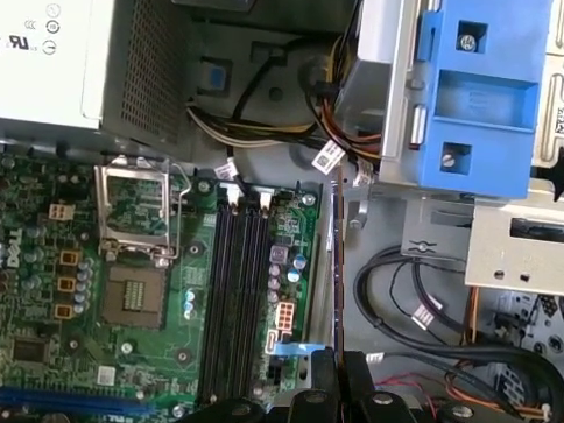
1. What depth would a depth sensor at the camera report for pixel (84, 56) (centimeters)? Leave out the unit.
17.5
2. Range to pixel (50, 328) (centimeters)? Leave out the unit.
32.3
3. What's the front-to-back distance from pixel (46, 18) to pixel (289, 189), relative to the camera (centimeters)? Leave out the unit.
14.2
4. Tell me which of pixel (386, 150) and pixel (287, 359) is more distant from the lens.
pixel (287, 359)
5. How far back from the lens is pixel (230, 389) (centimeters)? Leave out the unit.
31.6
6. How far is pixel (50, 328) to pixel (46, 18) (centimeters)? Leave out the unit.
22.4
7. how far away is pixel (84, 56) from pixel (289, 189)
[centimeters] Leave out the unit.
16.8
